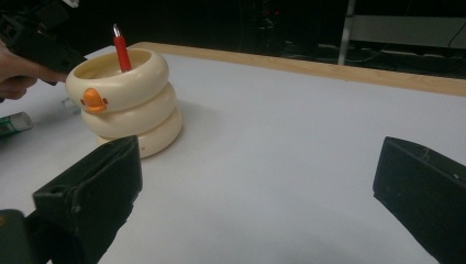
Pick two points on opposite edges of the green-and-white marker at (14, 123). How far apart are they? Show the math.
Physical size ≈ 2.6 cm
Opposite edges: (12, 114), (17, 132)
Size in pixels = √((17 - 12)² + (132 - 114)²) = 19 px
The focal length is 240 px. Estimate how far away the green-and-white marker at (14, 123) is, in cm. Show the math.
Distance from the camera = focal length × physical size / size in pixels = 240 × 2.6 / 19 = 32.8 cm
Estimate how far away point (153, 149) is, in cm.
26.1
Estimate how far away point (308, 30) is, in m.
1.70
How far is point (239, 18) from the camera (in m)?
1.47
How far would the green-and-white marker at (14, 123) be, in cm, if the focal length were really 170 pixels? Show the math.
Distance from the camera = focal length × physical size / size in pixels = 170 × 2.6 / 19 = 23.3 cm
